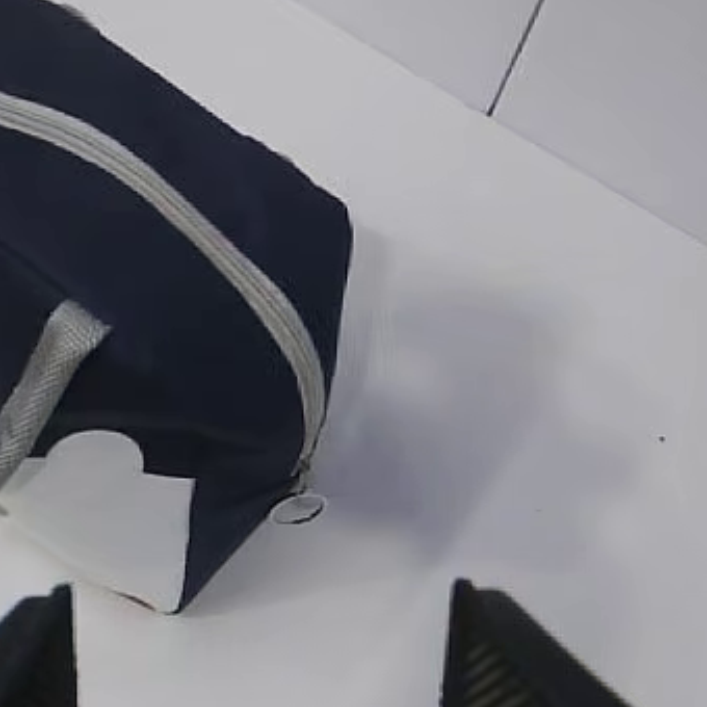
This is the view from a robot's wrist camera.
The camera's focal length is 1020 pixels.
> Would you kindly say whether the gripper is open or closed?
The gripper is open, with its two jaws spread apart.
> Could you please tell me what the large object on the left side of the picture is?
A dark navy zippered bag
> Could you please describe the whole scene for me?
A dark navy item with a curved grey zipper, a grey woven strap and a pale patch rests on a white surface. Soft shadows fall across the surface to its right, and a thin dark line runs across the paler area at the top right. Two dark gripper fingers show at the bottom edge.
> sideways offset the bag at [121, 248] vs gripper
Left 0.043m.
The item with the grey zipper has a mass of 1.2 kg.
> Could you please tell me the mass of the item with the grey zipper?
1.2 kg
